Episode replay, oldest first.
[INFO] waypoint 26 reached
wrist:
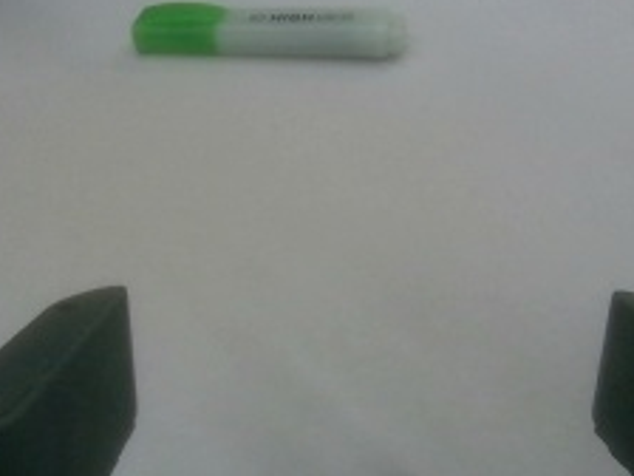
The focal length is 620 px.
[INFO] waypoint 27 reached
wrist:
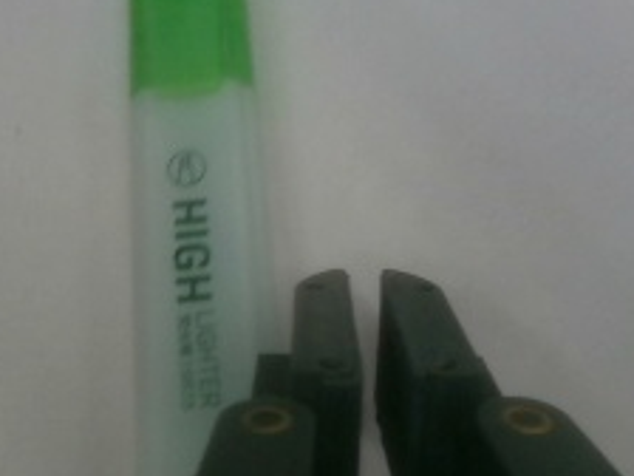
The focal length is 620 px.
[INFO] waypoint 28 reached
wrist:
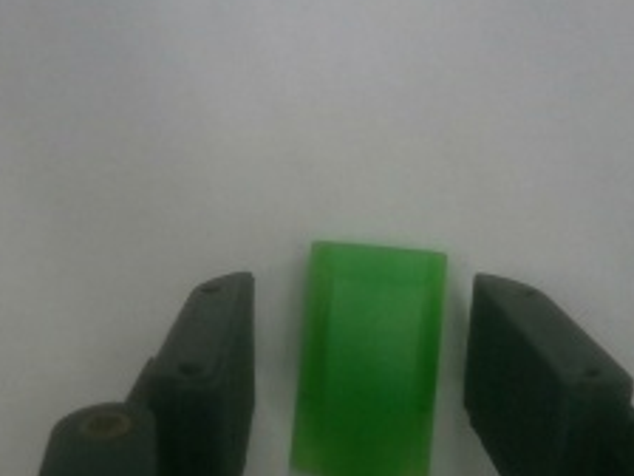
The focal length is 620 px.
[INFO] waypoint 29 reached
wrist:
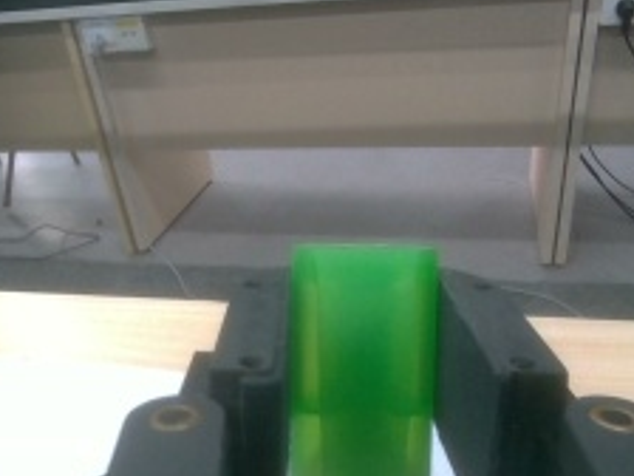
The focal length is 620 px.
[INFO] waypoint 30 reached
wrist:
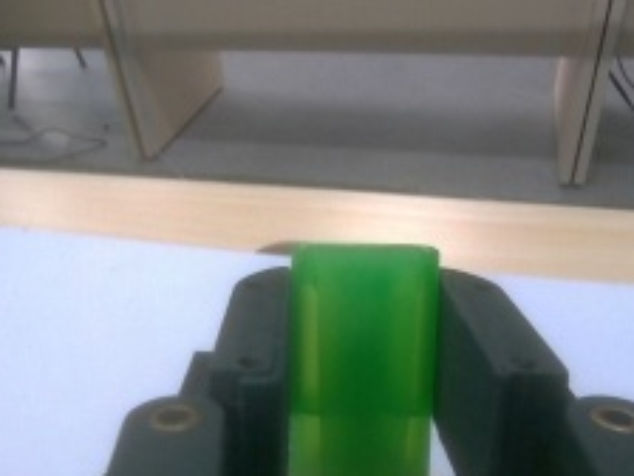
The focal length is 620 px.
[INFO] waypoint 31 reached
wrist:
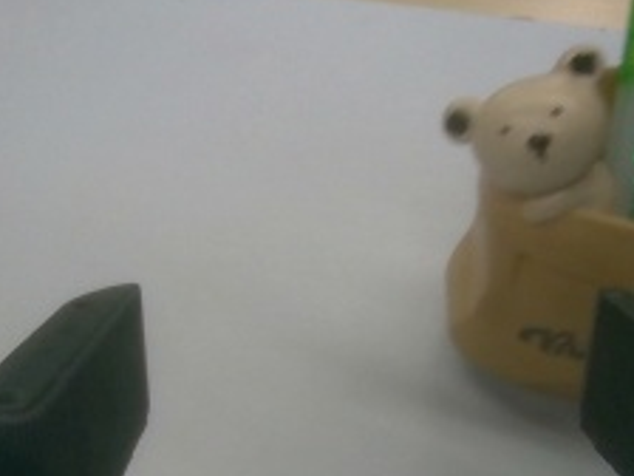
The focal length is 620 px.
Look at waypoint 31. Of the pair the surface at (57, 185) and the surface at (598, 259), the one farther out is the surface at (57, 185).
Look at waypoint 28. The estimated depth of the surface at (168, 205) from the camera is 0.119 metres.
